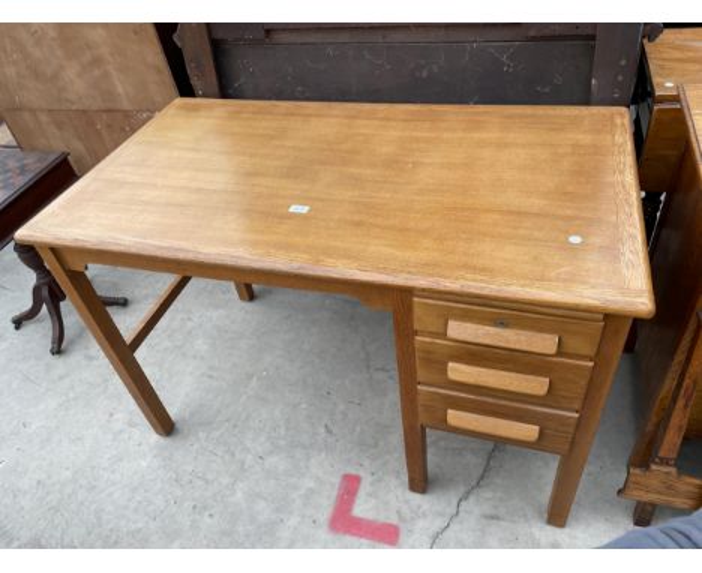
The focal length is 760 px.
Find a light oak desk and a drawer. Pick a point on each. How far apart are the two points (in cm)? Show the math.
Light oak desk: pixel (399, 243), depth ~ 160.2 cm
Drawer: pixel (507, 329), depth ~ 152.8 cm
Offset in the image plane ~ 27.5 cm
Depth offset = 160.2 - 152.8 = 7.4 cm
Total distance = sqrt(offset in the image plane**2 + depth offset**2) = sqrt(27.5**2 + 7.4**2) = 28.5 cm
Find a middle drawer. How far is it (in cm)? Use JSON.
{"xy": [503, 372], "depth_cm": 162.2}
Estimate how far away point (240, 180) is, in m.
1.87
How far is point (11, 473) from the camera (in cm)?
235.4
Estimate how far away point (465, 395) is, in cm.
172.9
